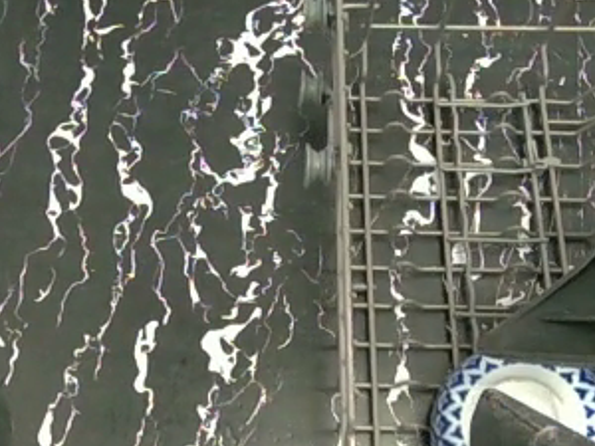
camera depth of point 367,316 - 55 cm
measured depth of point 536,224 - 59 cm
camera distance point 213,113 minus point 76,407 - 11 cm
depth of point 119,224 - 58 cm
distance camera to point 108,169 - 60 cm
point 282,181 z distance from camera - 60 cm
